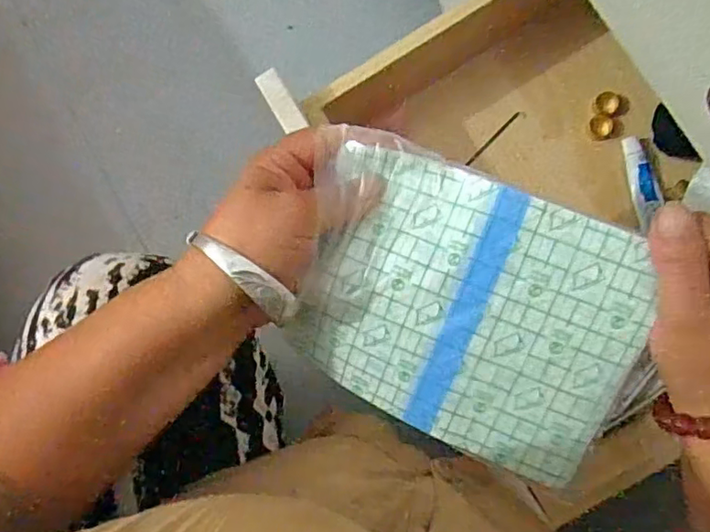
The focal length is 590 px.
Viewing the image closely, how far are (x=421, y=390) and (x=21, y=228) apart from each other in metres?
0.67

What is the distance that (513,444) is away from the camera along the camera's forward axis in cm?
29.6

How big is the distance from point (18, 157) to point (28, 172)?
2.4cm

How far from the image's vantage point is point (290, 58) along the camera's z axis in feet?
2.37

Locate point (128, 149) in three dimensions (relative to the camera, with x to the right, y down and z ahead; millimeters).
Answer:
(-288, -149, 754)

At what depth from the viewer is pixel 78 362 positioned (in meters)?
0.25

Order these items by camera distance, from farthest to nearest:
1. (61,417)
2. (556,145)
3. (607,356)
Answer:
(556,145), (607,356), (61,417)

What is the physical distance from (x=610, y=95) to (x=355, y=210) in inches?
12.78

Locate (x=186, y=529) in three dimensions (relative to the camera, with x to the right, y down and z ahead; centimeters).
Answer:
(-5.0, 7.9, 17.7)

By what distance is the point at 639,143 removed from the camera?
48.8 cm

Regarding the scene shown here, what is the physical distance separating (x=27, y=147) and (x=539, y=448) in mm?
755

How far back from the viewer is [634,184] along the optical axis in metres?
0.48

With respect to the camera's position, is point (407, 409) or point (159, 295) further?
point (407, 409)

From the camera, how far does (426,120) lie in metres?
0.51

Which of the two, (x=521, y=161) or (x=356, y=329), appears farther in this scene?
(x=521, y=161)

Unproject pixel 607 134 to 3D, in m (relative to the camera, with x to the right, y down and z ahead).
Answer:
(0.213, -0.110, 0.495)

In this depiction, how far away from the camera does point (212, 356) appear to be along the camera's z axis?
0.28 meters

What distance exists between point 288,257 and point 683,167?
37.3 cm

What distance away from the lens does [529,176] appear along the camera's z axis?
1.650 feet

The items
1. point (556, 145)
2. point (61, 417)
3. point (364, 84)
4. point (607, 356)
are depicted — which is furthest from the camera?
point (556, 145)

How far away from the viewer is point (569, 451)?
11.47 inches

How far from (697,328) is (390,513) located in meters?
0.16

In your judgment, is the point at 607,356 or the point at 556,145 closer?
the point at 607,356
